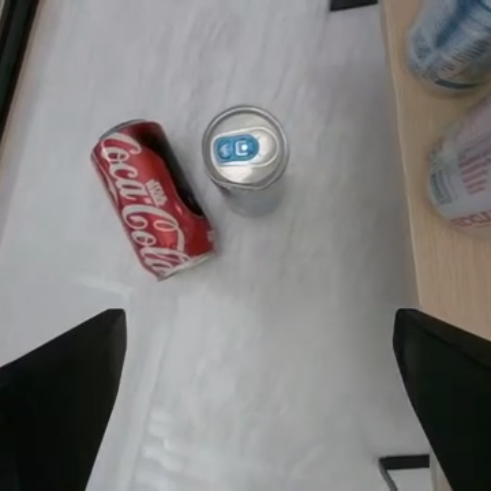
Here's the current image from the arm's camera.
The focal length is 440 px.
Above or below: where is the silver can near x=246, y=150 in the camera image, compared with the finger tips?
The silver can near x=246, y=150 appears above the finger tips in the camera image.

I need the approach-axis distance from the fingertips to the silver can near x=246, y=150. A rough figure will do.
Roughly 17 cm.

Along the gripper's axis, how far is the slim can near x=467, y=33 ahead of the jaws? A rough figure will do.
About 10 cm along the axis.

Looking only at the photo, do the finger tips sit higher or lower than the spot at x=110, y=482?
In the photo, the finger tips appear higher than the spot at x=110, y=482.

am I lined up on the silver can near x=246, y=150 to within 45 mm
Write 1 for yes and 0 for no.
1

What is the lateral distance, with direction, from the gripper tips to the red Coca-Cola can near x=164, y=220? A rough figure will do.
It comes to 5 cm to the left.

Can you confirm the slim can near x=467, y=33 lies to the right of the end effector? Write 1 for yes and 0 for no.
1

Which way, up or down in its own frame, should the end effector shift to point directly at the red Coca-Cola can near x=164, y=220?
Move down.

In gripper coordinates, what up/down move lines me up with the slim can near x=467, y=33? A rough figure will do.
Go 8 cm up.

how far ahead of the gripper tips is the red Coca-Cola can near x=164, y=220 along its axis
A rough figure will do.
22 cm forward.

